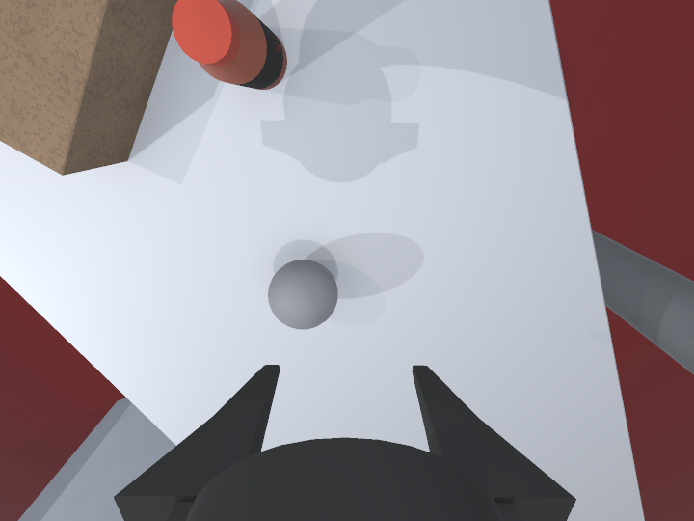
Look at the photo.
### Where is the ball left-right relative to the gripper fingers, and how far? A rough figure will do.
Left 38 mm

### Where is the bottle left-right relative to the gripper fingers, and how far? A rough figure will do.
Left 59 mm

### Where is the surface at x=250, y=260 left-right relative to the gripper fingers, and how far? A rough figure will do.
Left 101 mm

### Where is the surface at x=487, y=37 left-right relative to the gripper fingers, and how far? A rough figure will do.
Right 108 mm

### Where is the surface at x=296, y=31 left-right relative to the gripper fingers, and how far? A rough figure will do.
Left 39 mm

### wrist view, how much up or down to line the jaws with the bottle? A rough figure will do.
Up 133 mm

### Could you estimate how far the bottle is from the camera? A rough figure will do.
About 163 mm

